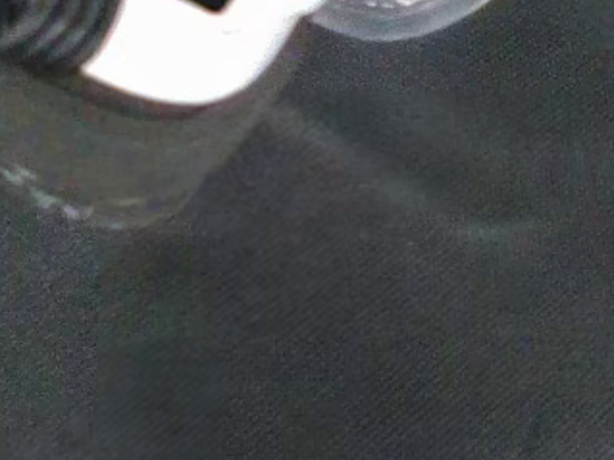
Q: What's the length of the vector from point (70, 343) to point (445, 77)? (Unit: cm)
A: 6.4 cm
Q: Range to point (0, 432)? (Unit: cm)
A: 13.8 cm
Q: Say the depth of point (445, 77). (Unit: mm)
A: 166 mm
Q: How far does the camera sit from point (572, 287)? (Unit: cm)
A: 15.6 cm
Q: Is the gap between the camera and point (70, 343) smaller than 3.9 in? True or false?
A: false
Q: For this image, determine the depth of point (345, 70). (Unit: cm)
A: 16.4 cm
